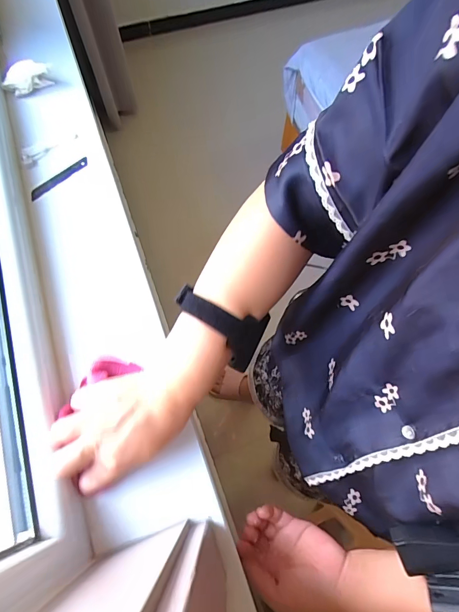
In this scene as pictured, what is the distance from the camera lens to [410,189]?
0.660 ft

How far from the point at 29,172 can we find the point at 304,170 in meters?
0.455

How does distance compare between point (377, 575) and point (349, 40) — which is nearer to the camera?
point (377, 575)

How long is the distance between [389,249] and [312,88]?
1281mm

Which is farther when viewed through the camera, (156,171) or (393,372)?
(156,171)

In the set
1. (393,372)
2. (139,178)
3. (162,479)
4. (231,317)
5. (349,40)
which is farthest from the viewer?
(139,178)

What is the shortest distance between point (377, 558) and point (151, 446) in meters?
0.246

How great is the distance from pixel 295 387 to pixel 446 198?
0.880 feet

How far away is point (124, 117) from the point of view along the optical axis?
2.016 meters

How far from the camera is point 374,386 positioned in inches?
11.36

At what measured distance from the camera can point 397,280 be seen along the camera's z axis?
0.847 ft

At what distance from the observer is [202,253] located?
2.003m

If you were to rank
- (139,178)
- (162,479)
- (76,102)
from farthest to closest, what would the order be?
(139,178) > (76,102) > (162,479)

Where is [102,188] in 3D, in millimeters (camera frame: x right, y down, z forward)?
(-204, -188, 552)

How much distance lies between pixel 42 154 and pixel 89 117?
93 millimetres

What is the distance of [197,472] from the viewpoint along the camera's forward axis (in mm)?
366

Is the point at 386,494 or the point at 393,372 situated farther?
the point at 386,494

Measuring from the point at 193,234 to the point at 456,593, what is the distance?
72.34 inches

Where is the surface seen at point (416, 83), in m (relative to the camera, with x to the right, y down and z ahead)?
(0.102, -0.121, 0.188)

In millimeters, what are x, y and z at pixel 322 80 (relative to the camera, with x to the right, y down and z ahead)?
(336, -813, 1244)

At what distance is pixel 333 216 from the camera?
10.38 inches

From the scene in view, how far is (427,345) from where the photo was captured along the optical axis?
0.231m

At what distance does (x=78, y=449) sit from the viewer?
303mm
